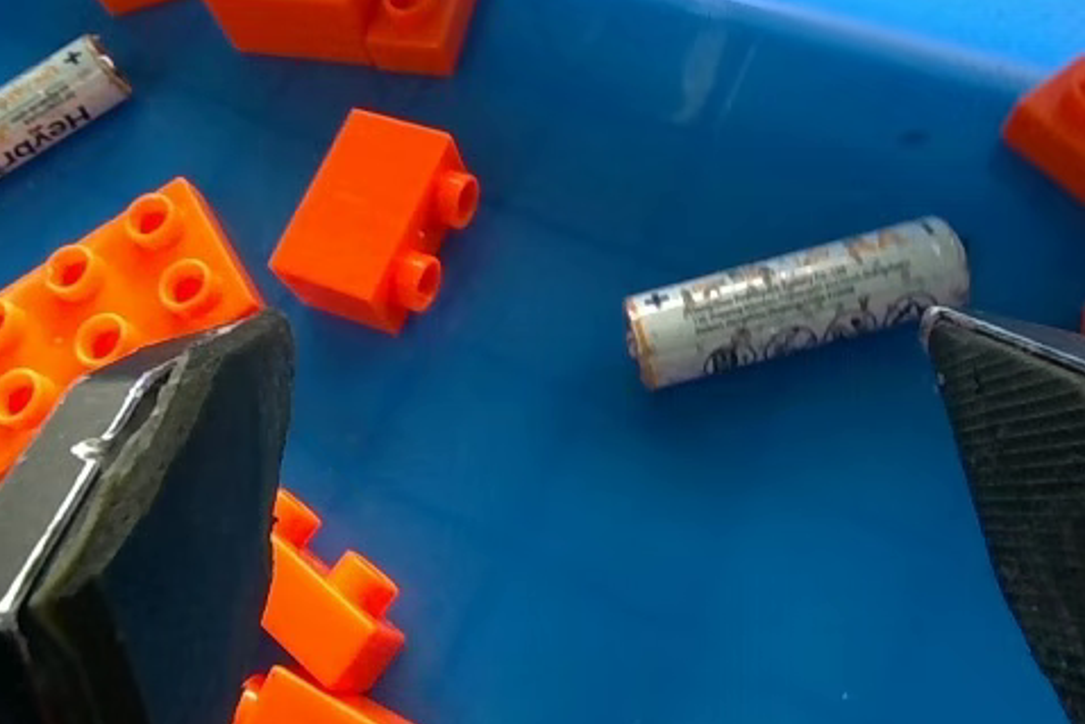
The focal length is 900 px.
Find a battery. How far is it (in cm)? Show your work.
Position in the image: (800, 300)
Opposite edges: (630, 346), (965, 256)
Apparent size = √((965 - 630)² + (346 - 256)²) = 347 px
True size ≈ 4.8 cm
Depth = focal length · true size / apparent size = 900 · 4.8 / 347 = 12.4 cm
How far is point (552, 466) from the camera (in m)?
0.133
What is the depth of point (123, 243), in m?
0.151
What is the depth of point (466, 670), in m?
0.121
